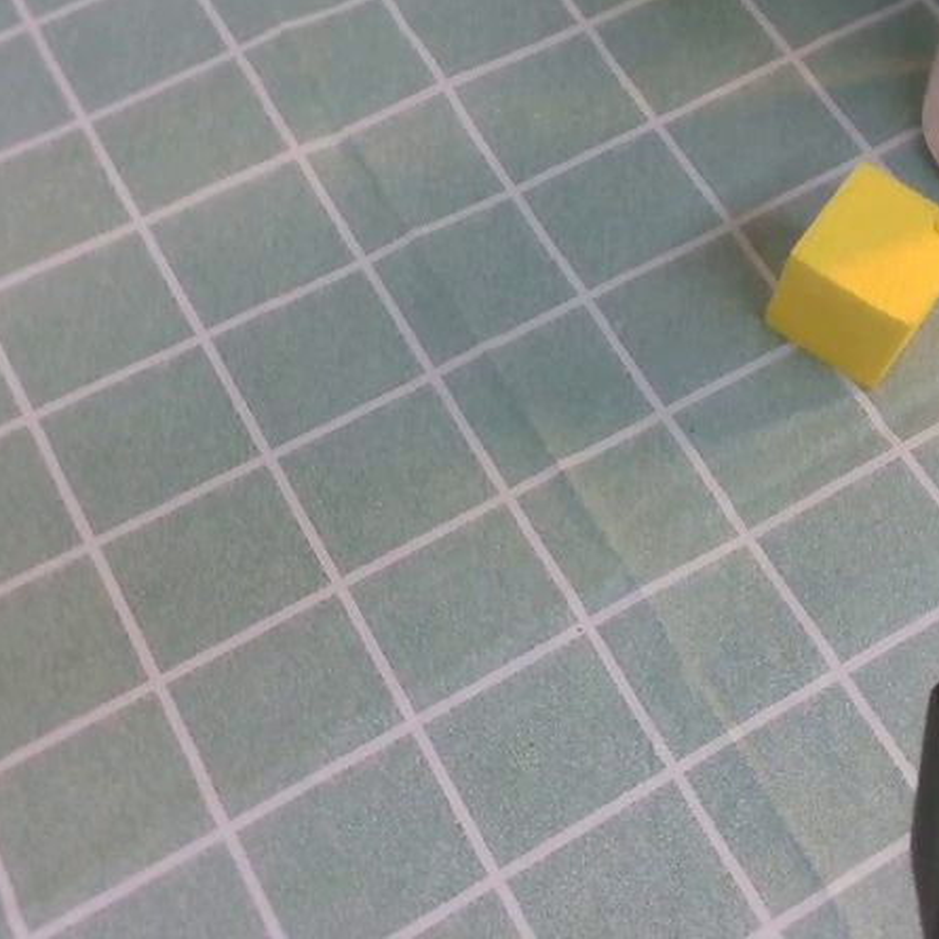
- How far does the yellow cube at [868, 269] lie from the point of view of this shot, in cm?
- 31.6 cm, roughly.
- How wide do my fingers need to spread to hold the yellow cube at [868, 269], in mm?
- Looks like 35 mm.
